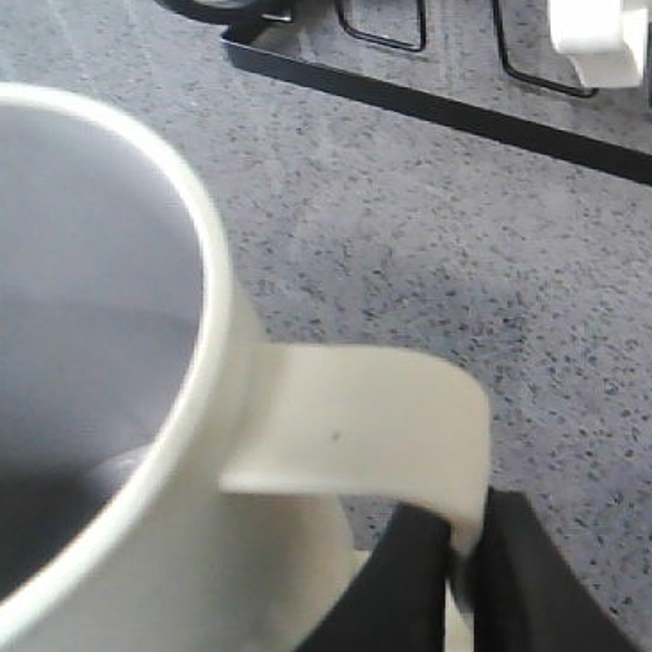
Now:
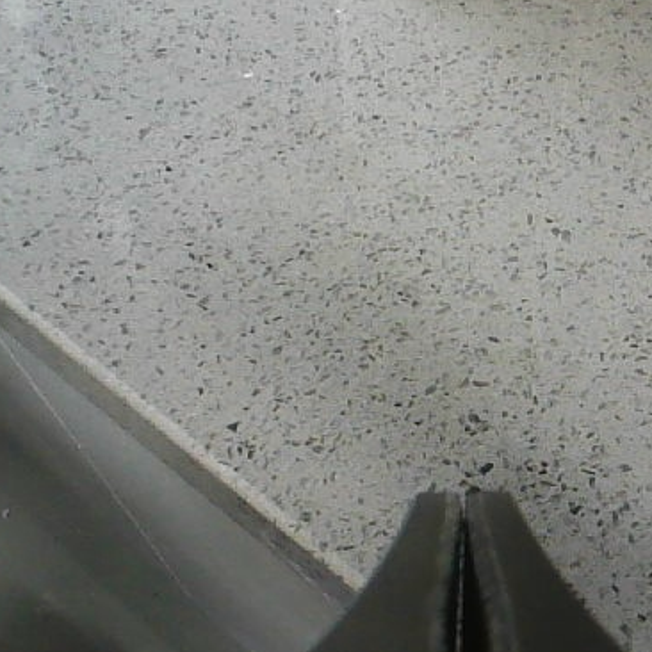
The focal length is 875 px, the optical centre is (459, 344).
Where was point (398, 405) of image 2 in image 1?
out of view
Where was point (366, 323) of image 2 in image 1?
out of view
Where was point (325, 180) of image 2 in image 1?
out of view
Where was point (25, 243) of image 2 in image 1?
out of view
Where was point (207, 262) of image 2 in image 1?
out of view
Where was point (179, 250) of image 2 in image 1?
out of view
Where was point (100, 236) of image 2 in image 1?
out of view
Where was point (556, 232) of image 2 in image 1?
out of view
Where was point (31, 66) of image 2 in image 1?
out of view
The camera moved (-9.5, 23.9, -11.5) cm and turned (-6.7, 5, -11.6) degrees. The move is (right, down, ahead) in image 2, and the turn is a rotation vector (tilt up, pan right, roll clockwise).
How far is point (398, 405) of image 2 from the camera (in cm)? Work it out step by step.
Match in image 1: out of view, so can't triangulate
Depth by eye ~ 22.9 cm
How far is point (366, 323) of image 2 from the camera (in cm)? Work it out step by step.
Match in image 1: out of view, so can't triangulate
Depth by eye ~ 24.3 cm
